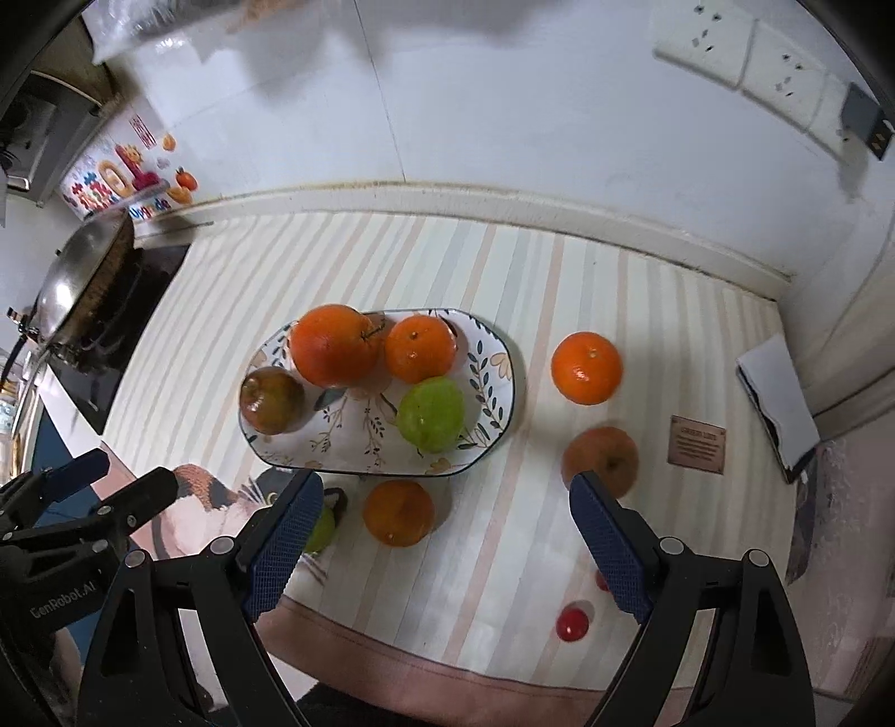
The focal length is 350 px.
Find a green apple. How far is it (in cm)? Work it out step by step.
Position in the image: (430, 412)
Endpoints: (430, 378), (430, 452)
Size in pixels = 452 - 378 = 74 px
Real size ≈ 5.7 cm
Depth = focal length × real size / size in pixels = 350 × 5.7 / 74 = 27.0 cm
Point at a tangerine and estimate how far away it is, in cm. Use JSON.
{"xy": [585, 367], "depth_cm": 26.6}
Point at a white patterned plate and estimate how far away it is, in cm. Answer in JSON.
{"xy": [349, 433], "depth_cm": 31.2}
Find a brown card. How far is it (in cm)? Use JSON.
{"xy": [694, 443], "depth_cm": 27.0}
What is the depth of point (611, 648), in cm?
20.9
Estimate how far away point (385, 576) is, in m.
0.26
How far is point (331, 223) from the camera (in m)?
0.44
